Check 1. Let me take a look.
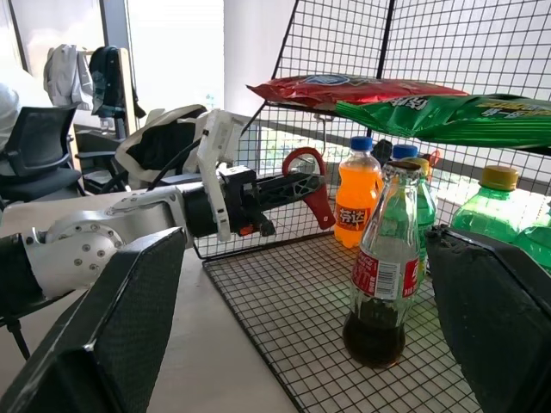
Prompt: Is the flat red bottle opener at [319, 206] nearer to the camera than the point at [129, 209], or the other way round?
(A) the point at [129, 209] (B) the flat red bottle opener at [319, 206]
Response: A

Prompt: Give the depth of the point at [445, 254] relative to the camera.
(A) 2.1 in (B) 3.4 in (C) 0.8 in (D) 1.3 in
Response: B

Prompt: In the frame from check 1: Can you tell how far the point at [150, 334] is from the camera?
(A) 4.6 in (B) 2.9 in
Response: B

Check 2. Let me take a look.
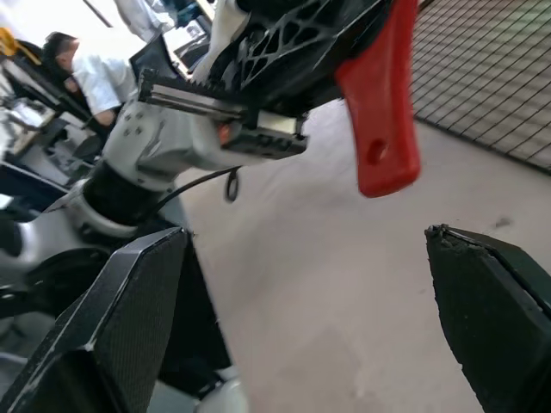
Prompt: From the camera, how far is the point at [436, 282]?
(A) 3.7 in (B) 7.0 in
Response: A

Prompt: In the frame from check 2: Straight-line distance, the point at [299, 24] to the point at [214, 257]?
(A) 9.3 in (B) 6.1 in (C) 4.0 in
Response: A

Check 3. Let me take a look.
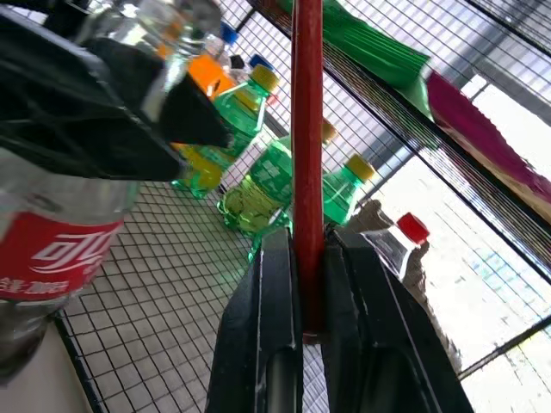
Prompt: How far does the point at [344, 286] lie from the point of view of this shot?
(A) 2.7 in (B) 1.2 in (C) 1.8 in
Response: A

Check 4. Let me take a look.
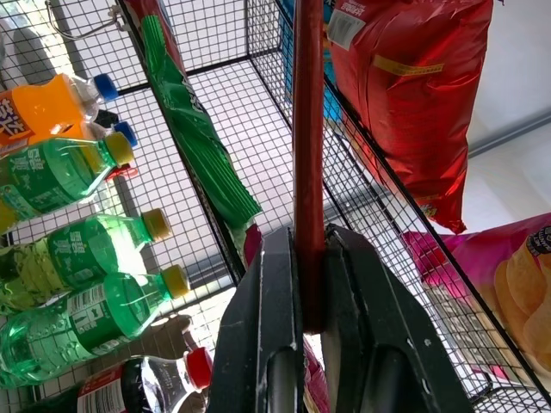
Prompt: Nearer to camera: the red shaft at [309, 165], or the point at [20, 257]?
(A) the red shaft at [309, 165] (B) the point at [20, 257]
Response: A

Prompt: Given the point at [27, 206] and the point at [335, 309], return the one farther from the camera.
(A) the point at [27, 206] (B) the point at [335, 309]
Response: A

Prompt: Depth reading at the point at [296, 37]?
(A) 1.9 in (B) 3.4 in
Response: B

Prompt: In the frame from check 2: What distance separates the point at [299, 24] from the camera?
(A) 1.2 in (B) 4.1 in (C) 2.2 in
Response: B

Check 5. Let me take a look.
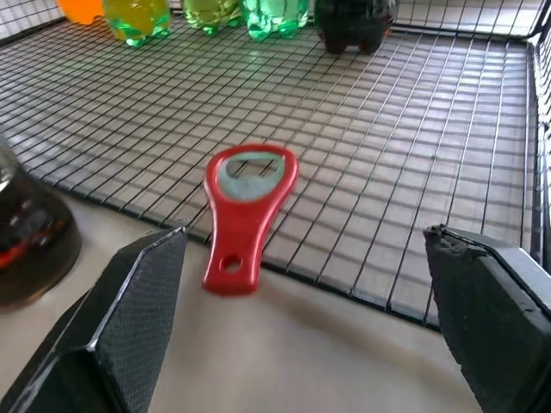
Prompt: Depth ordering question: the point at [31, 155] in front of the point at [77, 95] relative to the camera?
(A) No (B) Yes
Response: B

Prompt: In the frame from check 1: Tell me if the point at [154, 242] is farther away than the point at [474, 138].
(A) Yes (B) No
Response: B

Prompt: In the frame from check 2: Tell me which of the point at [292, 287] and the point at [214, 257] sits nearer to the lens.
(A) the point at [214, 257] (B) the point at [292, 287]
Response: B

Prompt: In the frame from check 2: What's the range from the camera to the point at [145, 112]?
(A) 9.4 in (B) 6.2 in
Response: A

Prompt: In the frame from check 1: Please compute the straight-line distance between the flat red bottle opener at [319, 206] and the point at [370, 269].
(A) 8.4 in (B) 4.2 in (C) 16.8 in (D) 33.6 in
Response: B

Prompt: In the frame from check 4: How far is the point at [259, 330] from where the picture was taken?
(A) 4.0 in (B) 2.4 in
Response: B

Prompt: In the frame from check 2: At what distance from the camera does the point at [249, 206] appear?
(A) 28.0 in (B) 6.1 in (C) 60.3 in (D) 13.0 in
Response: D

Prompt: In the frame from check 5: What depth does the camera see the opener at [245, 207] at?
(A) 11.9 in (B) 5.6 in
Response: B

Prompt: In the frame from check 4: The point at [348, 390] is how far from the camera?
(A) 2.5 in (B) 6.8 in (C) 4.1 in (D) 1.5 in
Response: A

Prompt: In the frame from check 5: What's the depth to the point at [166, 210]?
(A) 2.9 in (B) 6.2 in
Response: B

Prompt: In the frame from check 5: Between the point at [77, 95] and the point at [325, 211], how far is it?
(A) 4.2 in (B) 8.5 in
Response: B

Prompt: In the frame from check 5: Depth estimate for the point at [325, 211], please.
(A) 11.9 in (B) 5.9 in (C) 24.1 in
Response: B

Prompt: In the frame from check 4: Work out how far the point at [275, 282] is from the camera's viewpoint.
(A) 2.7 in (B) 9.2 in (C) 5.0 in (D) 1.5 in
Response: A

